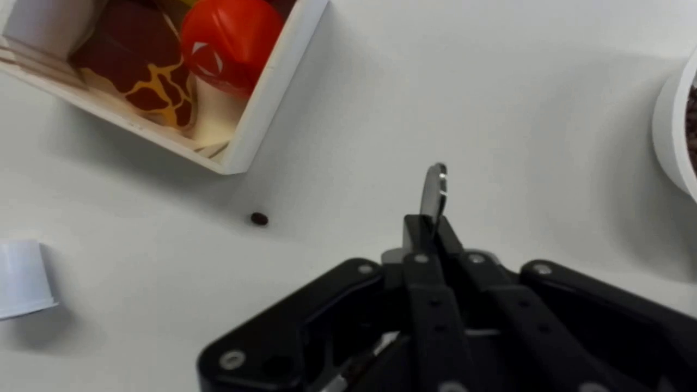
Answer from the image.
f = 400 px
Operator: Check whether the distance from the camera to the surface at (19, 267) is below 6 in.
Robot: no
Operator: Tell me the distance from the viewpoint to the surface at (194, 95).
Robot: 25.8 cm
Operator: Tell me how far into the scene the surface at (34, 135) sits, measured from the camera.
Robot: 26.3 cm
